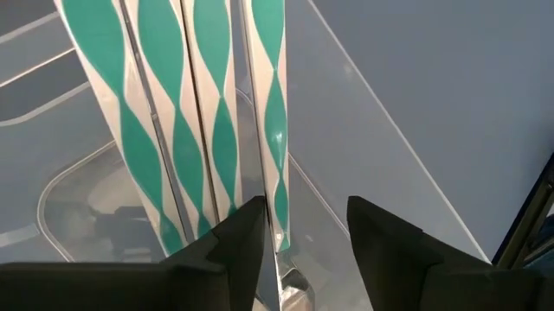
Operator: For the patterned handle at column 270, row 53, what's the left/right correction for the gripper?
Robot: left: 1.3 centimeters
